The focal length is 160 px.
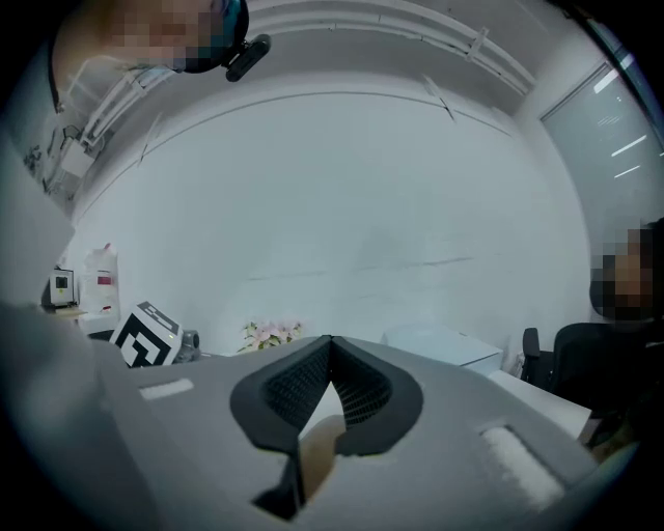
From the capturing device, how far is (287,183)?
617mm

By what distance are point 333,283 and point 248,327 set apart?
12.86 inches

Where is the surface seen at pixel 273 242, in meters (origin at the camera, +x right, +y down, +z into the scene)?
(-0.234, -0.082, 0.597)

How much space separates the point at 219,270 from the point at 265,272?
0.218 m

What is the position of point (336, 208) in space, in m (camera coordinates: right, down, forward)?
(0.017, -0.215, 0.609)

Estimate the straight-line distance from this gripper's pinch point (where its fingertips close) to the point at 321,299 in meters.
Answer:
0.480

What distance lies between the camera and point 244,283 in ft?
1.912

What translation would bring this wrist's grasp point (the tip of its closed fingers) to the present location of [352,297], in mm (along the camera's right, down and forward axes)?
(81, 76, 472)

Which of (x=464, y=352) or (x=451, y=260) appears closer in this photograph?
(x=464, y=352)

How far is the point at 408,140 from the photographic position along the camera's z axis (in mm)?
642

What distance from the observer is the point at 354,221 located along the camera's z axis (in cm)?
60.5

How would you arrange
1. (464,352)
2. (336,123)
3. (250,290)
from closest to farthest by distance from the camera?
(464,352) → (250,290) → (336,123)

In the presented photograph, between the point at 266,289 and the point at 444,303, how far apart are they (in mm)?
733

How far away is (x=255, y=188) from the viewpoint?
615mm

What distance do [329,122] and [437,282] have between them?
917 millimetres

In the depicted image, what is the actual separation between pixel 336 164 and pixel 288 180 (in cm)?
22.1

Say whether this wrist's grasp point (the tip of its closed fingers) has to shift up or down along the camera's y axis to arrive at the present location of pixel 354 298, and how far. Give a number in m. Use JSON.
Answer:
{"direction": "down", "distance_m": 0.080}

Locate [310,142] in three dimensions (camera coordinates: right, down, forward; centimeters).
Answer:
(-10.3, -56.9, 63.4)

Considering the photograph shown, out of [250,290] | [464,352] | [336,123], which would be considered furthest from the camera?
[336,123]

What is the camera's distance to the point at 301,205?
2.000ft

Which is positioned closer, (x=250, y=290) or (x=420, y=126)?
(x=250, y=290)

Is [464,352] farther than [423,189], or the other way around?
[423,189]

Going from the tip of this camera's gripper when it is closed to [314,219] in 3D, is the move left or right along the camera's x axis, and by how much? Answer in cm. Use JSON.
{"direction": "left", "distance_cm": 6.2}

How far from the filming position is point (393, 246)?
59.6 cm

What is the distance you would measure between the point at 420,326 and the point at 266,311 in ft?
1.961

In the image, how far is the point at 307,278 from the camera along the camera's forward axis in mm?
586

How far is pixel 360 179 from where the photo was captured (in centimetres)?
62.0
